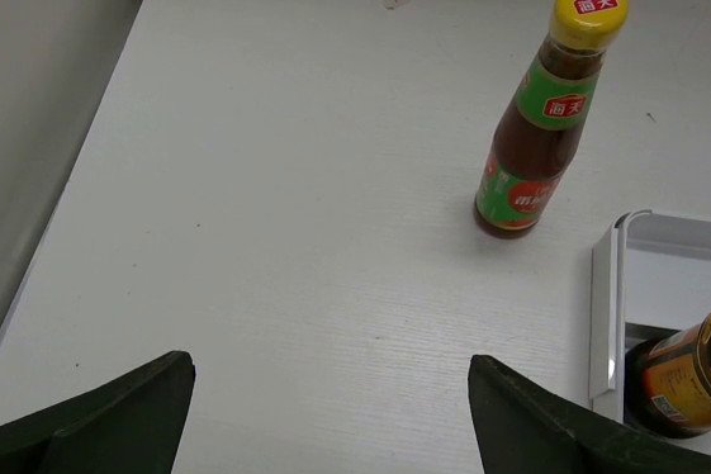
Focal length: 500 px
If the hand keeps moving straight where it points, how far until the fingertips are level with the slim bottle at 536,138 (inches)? 7.2 inches.
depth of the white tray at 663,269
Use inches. 14.6 inches.
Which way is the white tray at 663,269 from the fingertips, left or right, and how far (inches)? Right 9.6 inches.
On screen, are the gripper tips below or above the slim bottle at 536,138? Below.
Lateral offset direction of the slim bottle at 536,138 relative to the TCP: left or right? Right.
